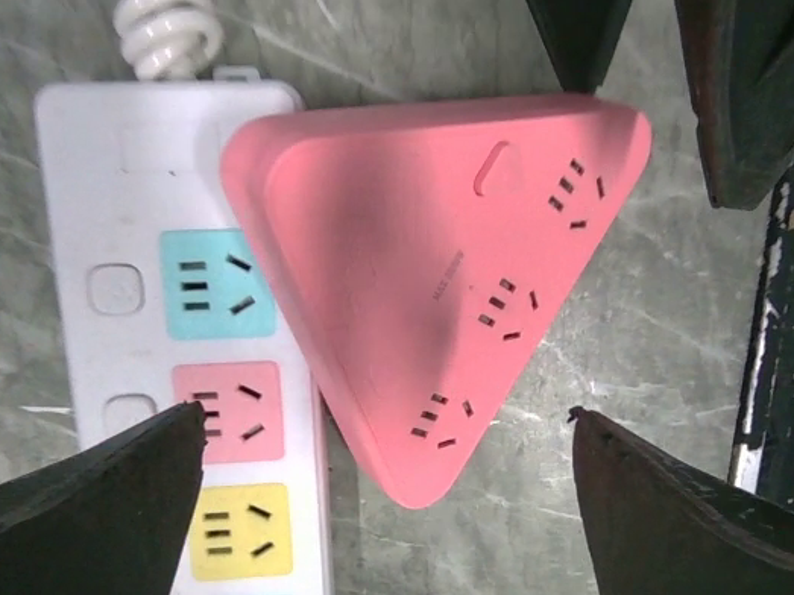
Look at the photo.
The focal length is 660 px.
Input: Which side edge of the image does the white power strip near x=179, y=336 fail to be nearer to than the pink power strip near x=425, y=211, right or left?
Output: right
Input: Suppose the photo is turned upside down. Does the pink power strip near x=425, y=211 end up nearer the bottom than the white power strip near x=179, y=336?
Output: yes
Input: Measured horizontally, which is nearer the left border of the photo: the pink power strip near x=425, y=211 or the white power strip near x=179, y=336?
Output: the white power strip
